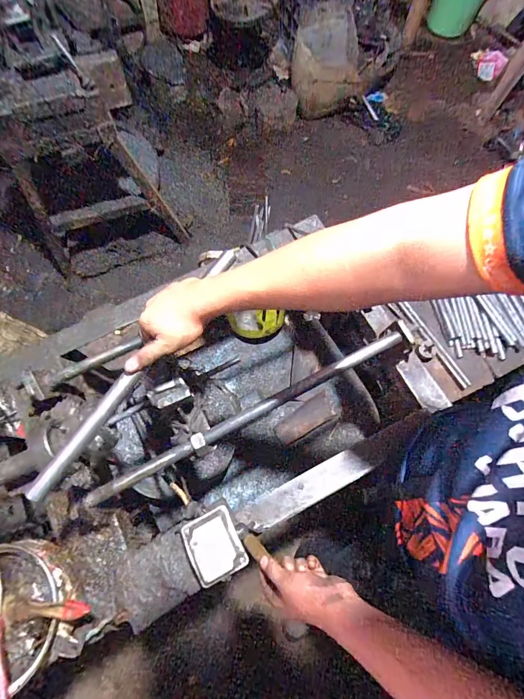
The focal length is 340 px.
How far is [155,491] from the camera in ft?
2.591

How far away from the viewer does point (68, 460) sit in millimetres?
388

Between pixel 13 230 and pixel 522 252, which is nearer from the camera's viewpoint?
pixel 522 252

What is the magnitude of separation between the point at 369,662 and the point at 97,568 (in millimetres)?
423

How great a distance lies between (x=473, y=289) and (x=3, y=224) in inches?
69.11

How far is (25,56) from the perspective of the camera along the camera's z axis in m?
0.921

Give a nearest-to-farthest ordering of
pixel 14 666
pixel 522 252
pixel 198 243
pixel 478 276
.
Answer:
1. pixel 522 252
2. pixel 478 276
3. pixel 14 666
4. pixel 198 243

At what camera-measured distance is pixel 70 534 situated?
0.555m

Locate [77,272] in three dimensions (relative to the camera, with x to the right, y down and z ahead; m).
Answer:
(-0.801, -0.336, 1.488)

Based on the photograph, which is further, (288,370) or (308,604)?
(288,370)

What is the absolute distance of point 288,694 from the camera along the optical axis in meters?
1.083

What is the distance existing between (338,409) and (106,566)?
2.231ft

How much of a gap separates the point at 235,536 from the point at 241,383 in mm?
557

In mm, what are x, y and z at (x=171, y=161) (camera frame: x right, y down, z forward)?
(-418, -868, 1580)

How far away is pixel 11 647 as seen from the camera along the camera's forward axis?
1.529 feet

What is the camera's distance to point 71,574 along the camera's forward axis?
507 millimetres

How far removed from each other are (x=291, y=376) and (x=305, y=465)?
265 mm

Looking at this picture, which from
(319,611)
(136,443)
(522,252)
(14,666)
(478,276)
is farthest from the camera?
(136,443)

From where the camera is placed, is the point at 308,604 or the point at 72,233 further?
the point at 72,233

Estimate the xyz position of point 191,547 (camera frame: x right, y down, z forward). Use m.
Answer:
(-0.098, 0.278, 0.481)

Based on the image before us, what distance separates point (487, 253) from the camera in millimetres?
232

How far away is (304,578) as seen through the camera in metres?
0.406

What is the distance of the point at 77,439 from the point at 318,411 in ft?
2.348
